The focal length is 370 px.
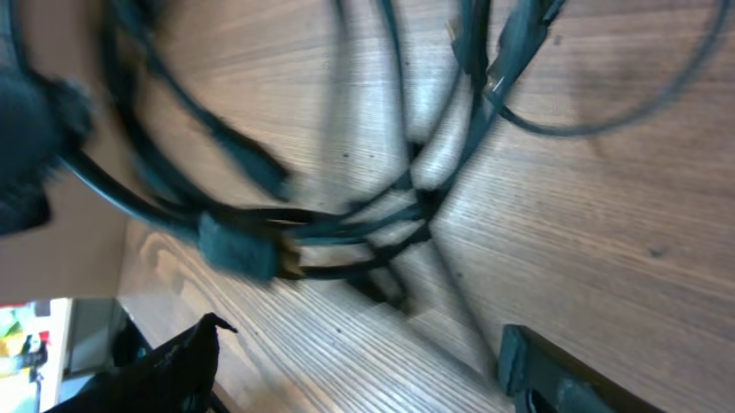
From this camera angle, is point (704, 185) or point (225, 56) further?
point (225, 56)

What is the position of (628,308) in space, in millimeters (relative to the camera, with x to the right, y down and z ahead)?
(159, 61, 221)

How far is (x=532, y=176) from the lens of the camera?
0.862 ft

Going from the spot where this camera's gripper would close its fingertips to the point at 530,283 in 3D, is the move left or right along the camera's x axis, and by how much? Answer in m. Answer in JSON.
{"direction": "right", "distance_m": 0.116}

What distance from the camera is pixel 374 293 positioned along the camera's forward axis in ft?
1.153

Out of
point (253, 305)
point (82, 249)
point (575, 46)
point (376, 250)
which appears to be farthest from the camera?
point (82, 249)

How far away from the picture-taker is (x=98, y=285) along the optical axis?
33.44 inches

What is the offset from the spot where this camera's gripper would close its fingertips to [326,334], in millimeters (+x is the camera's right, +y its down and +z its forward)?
(-39, 101, 296)

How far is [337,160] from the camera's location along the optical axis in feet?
1.302

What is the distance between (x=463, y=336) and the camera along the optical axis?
29.1 centimetres

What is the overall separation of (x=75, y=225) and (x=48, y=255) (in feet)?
0.253

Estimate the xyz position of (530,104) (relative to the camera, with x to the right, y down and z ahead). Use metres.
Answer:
(0.119, -0.072, 0.266)

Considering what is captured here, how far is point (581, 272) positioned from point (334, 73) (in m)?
0.304

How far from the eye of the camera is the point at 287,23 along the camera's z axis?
0.472 m

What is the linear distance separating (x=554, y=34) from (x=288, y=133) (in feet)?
0.988

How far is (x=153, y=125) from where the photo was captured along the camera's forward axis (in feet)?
2.544

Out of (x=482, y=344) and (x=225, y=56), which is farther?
(x=225, y=56)

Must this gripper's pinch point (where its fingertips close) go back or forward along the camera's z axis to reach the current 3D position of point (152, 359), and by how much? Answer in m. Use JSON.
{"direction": "back", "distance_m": 0.024}

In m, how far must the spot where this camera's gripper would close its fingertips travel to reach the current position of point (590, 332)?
0.205

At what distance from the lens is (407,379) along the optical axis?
1.058 feet

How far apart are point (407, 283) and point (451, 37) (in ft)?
0.703

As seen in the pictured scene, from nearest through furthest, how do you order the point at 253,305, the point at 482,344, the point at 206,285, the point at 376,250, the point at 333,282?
the point at 482,344
the point at 376,250
the point at 333,282
the point at 253,305
the point at 206,285

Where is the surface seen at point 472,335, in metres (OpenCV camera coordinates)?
(0.084, 0.100, 0.286)

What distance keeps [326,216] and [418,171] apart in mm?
123

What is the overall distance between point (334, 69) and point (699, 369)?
38.1 cm

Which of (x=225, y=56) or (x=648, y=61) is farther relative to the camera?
(x=225, y=56)

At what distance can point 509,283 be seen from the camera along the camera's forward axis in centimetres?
26.9
